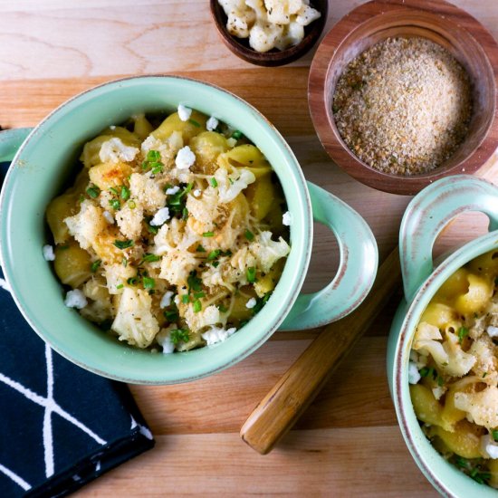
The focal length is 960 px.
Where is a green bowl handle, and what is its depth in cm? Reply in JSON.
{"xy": [349, 265], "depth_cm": 39.9}
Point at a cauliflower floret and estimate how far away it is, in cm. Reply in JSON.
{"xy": [136, 318], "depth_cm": 40.5}
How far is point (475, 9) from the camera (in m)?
0.454
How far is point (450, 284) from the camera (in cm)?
42.3
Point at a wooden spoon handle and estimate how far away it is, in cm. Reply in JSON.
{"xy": [316, 366], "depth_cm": 44.1}
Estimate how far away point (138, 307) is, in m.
0.402
